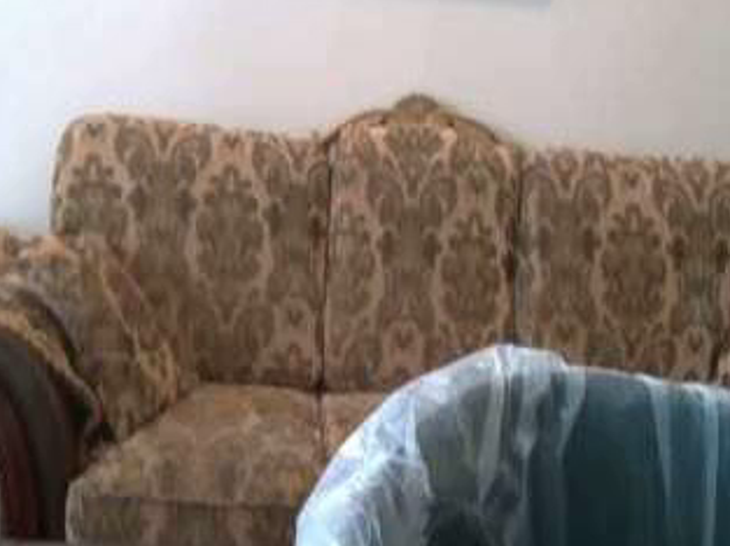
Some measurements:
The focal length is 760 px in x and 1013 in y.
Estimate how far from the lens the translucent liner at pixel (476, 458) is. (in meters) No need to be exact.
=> It's about 0.3 metres away.
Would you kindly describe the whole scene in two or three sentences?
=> A large sofa with a tan and brown ornamental pattern stands in front of a plain, pale wall. The middle of its back rises to a decorative crest. In the foreground at the lower right, a teal object that looks like a chair back is covered in clear plastic.
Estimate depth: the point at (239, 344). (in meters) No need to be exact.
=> I'd estimate 2.0 metres.
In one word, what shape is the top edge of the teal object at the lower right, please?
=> Curved
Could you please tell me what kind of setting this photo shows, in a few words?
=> Indoors, a furnished room
